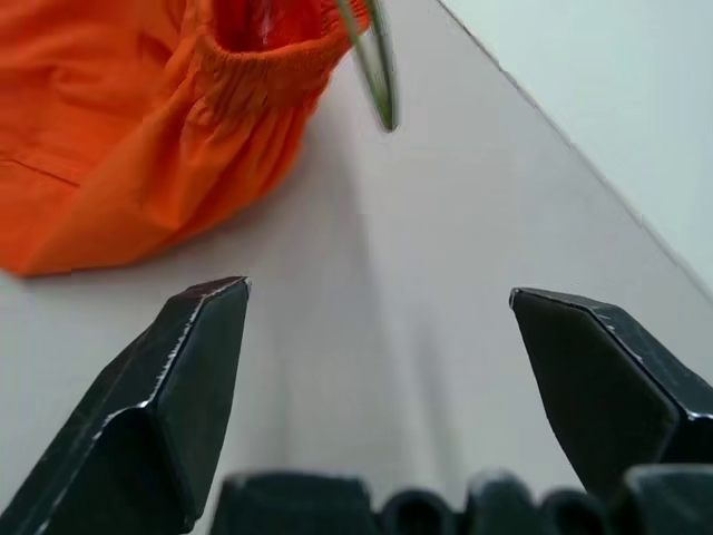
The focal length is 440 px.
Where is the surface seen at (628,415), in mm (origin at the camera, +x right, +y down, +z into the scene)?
(42, 22, 65)

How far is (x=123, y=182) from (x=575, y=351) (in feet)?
0.495

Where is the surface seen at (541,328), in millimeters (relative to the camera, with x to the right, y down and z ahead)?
(40, 13, 90)

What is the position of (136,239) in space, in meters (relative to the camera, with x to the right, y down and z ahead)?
(-0.080, -0.009, 0.166)

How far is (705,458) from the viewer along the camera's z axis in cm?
5.8

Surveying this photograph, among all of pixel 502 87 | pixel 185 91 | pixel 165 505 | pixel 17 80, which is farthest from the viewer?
pixel 502 87

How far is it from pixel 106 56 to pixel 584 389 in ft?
0.808

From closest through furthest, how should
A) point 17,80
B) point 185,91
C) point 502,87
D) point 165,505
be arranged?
point 165,505, point 185,91, point 17,80, point 502,87

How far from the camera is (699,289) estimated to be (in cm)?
29.2

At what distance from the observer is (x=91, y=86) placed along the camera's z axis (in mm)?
209

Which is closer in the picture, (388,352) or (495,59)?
(388,352)

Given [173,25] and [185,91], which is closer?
[185,91]

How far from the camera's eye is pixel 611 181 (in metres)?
0.311

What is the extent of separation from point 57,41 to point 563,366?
25.6 cm

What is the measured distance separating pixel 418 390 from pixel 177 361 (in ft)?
0.514

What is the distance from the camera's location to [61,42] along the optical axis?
0.696ft

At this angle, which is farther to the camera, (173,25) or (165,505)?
(173,25)

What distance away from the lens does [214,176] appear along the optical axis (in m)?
0.161

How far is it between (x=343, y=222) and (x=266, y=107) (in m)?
0.083

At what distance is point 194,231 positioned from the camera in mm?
175

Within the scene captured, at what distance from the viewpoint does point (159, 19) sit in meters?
0.223

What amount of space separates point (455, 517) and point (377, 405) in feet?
0.462

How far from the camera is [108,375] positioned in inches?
2.44
